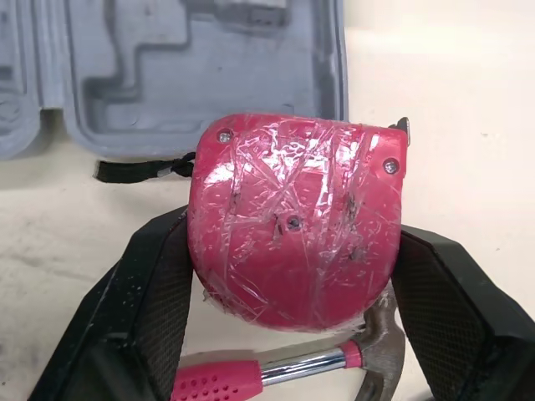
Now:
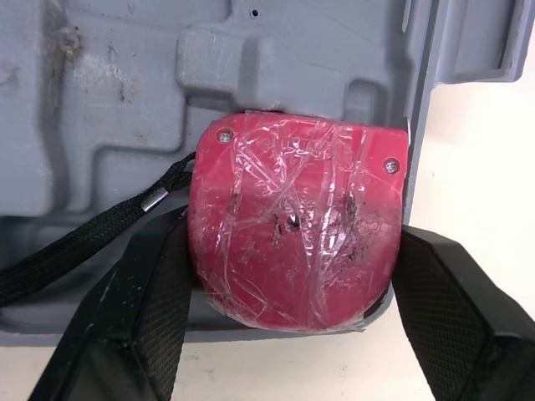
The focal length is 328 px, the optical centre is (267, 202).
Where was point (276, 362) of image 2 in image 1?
hidden
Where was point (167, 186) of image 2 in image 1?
moved
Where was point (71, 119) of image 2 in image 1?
[119, 28]
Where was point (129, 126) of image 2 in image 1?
[155, 31]
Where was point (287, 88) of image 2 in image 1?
out of view
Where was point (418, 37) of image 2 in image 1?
out of view
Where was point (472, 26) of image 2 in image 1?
out of view
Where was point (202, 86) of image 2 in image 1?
out of view
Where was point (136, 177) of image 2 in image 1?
[163, 63]
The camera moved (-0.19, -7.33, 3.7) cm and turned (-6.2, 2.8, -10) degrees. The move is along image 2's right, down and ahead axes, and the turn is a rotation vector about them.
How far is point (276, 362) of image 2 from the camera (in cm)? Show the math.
Same point in image 1: hidden, so can't triangulate
Estimated depth ≈ 11.8 cm
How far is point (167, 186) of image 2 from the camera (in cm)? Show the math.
Same point in image 1: it moved, so can't triangulate
Estimated depth ≈ 9.3 cm
